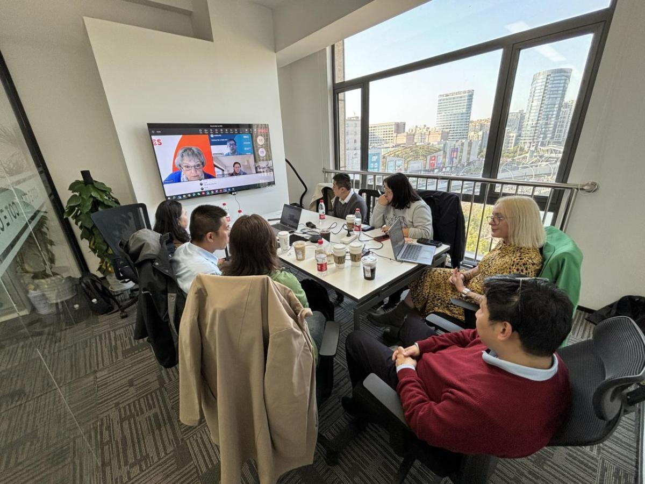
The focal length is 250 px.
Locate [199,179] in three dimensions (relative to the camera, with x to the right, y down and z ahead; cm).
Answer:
(-144, -73, 297)

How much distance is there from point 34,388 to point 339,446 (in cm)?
135

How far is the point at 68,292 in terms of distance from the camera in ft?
7.40

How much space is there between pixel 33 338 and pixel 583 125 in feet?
12.0

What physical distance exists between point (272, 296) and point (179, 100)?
2.96 metres

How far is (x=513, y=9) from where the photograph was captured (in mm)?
2215

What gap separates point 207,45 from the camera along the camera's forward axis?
2.79 meters

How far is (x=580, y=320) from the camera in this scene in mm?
2164

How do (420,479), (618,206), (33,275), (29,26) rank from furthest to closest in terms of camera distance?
(29,26) > (618,206) > (33,275) > (420,479)

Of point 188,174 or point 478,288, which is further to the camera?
point 188,174

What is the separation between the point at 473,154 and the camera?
2.75 metres

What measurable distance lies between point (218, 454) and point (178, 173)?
8.59ft

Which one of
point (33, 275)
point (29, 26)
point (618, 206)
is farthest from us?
point (29, 26)

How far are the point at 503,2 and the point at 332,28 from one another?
62.3 inches

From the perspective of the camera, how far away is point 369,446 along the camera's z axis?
1.34m

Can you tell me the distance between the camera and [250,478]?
1.23 meters

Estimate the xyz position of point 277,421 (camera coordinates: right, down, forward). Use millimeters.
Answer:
(-159, 629, 894)

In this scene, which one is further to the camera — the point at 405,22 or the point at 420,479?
the point at 405,22

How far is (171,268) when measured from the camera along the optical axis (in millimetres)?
1391

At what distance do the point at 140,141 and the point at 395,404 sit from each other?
318 centimetres

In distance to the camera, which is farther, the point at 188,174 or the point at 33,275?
the point at 188,174

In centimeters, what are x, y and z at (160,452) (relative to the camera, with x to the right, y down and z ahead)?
(-87, 113, 136)

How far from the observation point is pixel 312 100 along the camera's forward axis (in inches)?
162
